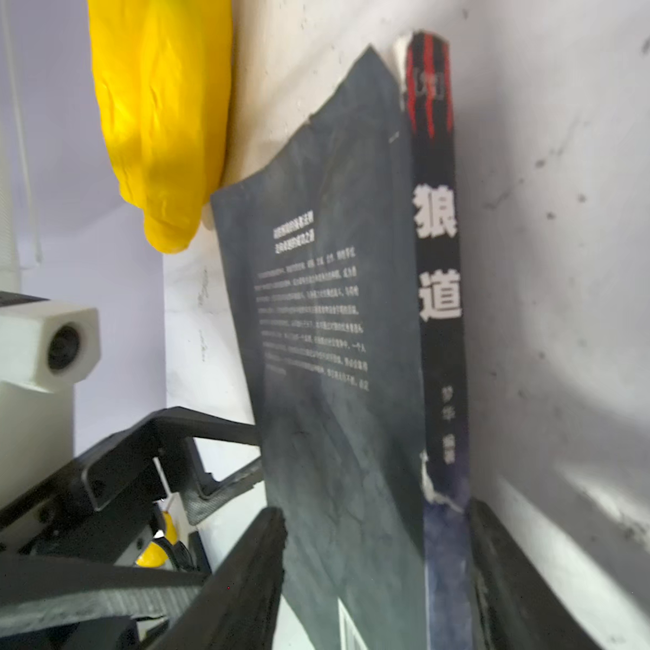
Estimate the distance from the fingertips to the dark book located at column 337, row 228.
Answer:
7.5 centimeters
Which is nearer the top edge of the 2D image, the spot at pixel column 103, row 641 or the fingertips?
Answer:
the fingertips
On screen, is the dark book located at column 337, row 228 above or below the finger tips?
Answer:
above
